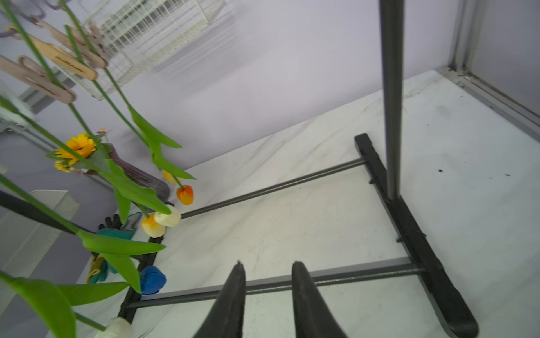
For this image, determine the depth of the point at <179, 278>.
The point at <179, 278> sits about 16.6 inches away.
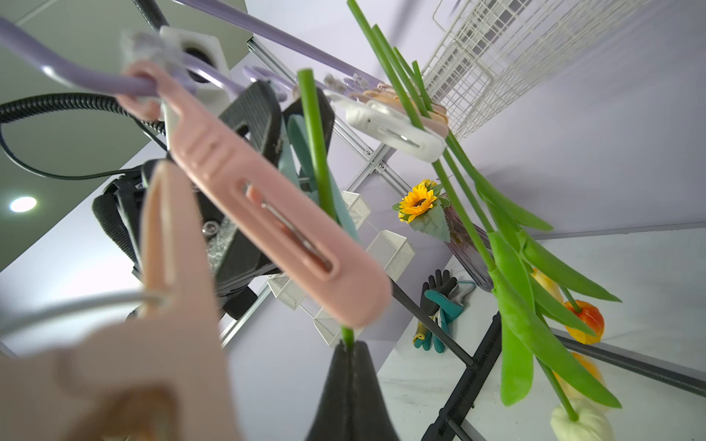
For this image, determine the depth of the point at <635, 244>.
The point at <635, 244> sits about 14.6 inches away.
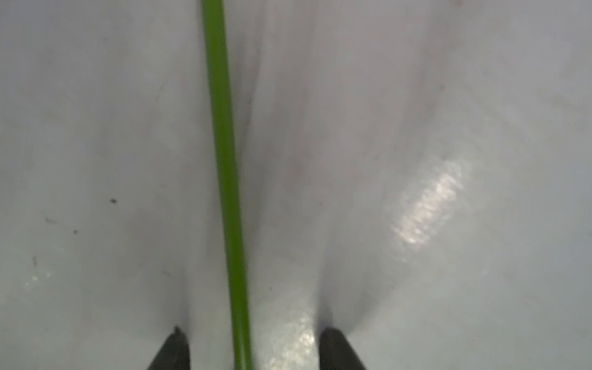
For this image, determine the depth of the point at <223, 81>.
The point at <223, 81> sits about 3.1 inches away.
